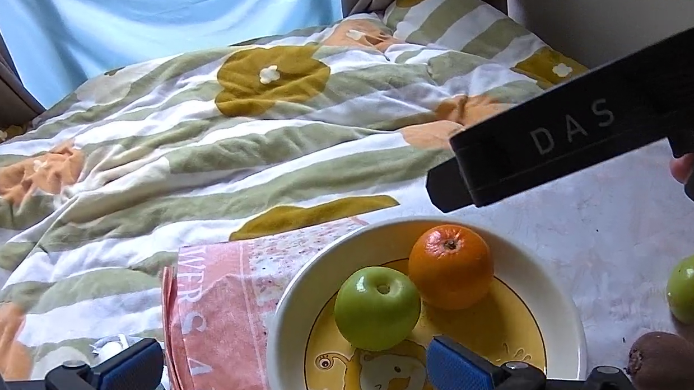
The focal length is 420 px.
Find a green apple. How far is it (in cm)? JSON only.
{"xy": [377, 304], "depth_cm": 23.6}
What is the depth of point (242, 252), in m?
0.377
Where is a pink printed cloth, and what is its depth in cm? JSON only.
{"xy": [224, 289], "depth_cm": 32.8}
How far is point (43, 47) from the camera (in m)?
1.150
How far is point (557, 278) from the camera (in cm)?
24.0
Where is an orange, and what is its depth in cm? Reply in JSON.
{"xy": [451, 261], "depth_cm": 25.1}
